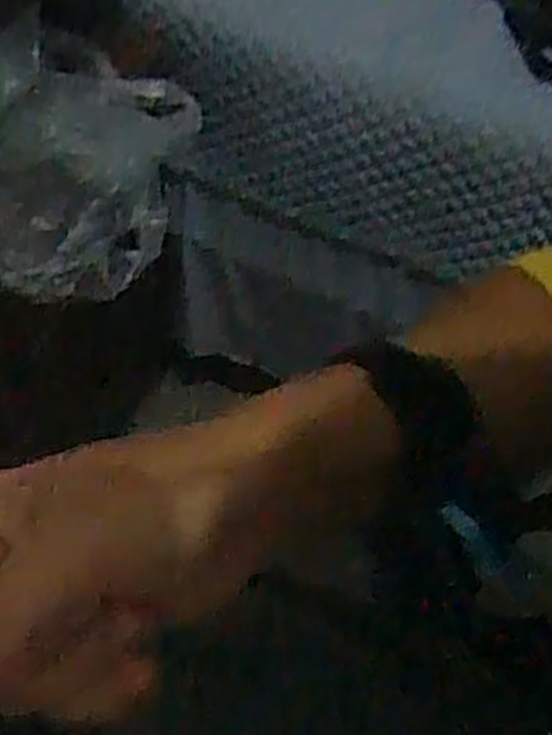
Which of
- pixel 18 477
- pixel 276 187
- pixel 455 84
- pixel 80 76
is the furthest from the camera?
pixel 276 187

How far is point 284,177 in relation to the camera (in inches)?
30.88

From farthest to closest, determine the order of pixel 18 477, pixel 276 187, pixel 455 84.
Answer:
pixel 276 187 > pixel 455 84 > pixel 18 477

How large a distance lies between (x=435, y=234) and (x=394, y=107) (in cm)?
9.9

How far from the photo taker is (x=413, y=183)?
73.2 cm

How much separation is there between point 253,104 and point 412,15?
0.433ft

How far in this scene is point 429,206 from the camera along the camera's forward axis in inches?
29.13

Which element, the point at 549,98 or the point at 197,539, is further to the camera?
the point at 549,98

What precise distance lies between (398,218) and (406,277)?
46mm

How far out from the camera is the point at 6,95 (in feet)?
2.04

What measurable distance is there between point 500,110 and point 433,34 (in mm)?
80

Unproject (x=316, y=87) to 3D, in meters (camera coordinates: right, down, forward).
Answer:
(0.029, -0.207, 0.736)

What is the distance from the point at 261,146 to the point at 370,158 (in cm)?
9.2

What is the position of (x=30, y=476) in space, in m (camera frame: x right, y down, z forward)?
(-0.071, 0.032, 0.274)

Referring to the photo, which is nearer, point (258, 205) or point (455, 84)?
point (455, 84)

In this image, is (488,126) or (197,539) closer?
(197,539)

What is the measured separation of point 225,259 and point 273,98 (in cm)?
14.9

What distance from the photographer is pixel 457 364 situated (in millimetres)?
372

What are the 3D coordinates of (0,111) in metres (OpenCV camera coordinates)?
(-0.174, -0.160, 0.614)

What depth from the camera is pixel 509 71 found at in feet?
2.33

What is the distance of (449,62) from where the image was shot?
0.72 m

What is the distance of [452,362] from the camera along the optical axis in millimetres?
372

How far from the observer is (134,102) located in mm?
653
